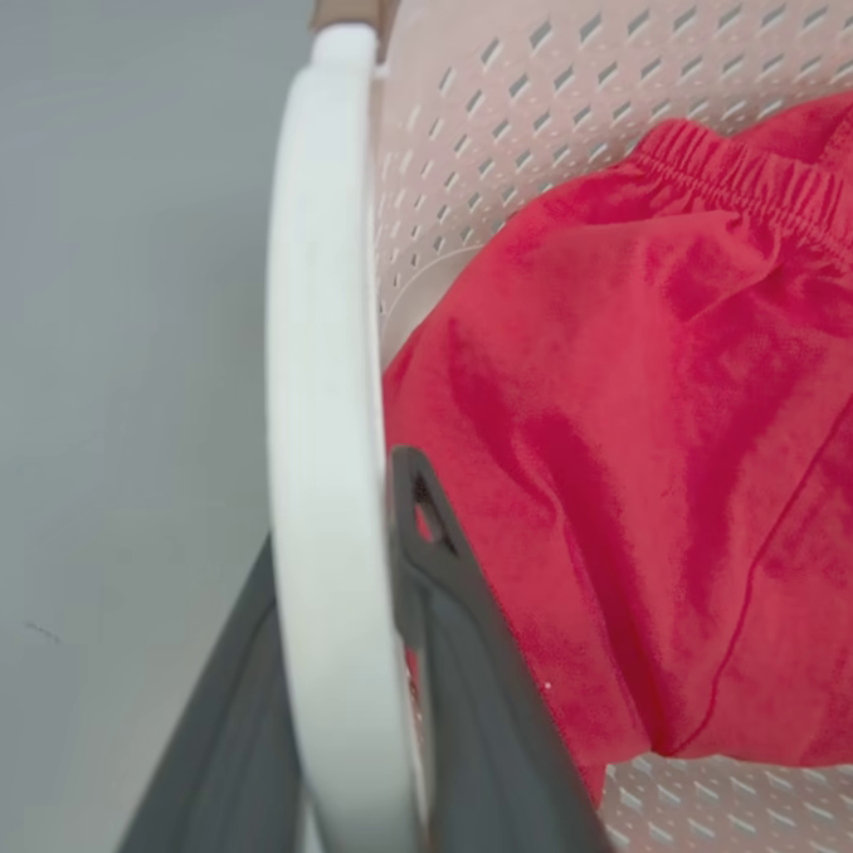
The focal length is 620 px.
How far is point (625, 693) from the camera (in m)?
0.159
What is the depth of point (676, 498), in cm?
15.1
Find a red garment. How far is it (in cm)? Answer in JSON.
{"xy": [768, 385], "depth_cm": 14.6}
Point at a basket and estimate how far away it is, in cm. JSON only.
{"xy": [505, 96], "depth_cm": 13.9}
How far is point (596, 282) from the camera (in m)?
0.149
